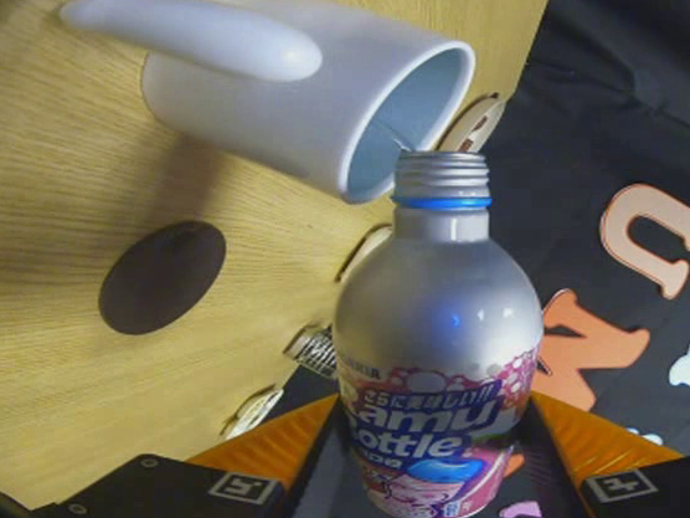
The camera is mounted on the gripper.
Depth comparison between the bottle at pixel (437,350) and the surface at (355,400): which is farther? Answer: The surface at (355,400)
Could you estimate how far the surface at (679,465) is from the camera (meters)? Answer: ~0.058 m
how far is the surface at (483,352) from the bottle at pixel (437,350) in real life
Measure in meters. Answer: ~0.012 m
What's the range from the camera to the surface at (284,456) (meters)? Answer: ~0.102 m
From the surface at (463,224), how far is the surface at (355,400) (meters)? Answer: ~0.070 m
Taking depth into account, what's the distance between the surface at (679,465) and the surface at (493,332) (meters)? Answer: ~0.068 m
